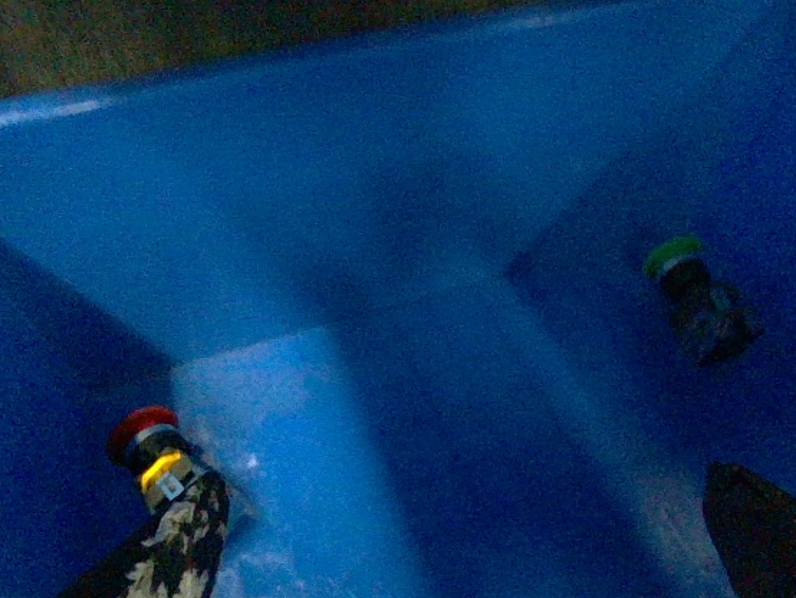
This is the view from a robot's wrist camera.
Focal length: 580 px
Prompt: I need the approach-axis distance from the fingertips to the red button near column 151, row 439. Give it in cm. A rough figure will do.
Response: Approx. 14 cm.

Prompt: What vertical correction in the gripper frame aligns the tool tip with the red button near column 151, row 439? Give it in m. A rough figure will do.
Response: Go 0.10 m down.

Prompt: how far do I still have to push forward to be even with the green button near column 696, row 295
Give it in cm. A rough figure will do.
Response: 23 cm ahead.

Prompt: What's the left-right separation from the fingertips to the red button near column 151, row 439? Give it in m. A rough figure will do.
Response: Something like 0.13 m left.

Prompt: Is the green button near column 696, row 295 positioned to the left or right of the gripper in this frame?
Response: I'd say right.

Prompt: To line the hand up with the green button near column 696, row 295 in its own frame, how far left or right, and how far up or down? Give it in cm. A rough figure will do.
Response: You'd move 15 cm right and 7 cm down.

